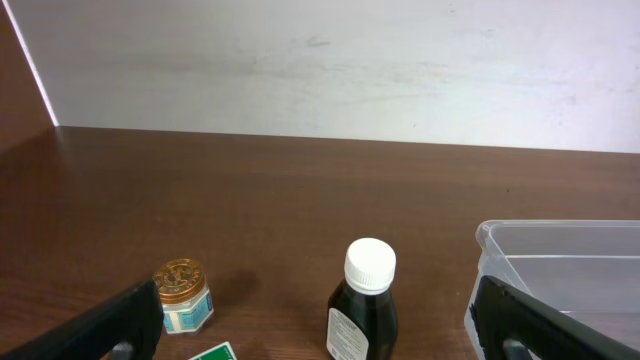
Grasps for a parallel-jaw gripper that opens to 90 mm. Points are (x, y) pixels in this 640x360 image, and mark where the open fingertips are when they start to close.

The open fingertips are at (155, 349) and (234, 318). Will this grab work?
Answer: No

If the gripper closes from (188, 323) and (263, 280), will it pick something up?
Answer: No

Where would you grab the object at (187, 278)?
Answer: [[150, 315], [222, 288]]

